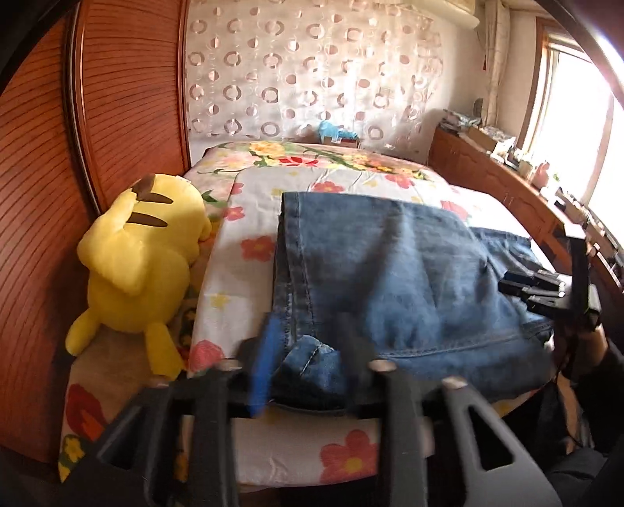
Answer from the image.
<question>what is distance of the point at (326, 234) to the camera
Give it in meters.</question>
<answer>0.24 meters</answer>
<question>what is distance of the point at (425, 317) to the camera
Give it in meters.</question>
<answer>0.19 meters</answer>
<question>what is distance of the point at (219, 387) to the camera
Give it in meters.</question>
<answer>0.07 meters</answer>
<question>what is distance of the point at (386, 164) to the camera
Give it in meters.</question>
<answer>1.33 meters</answer>
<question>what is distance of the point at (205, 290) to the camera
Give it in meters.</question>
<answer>0.22 meters</answer>
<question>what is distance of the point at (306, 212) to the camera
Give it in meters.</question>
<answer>0.24 meters</answer>
